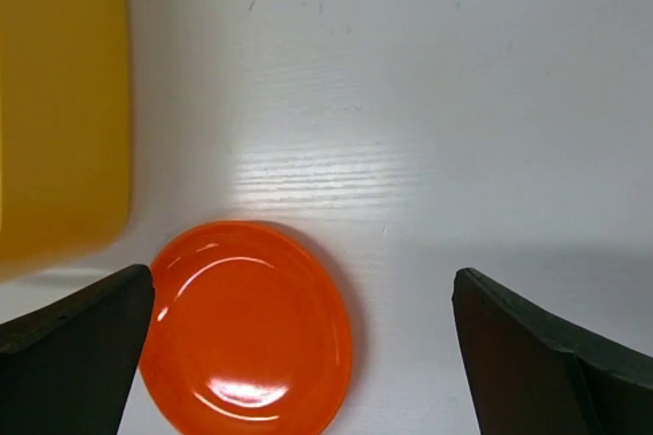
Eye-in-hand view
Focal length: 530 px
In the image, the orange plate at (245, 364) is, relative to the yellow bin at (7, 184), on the right.
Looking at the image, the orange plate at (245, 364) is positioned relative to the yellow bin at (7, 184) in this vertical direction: down.
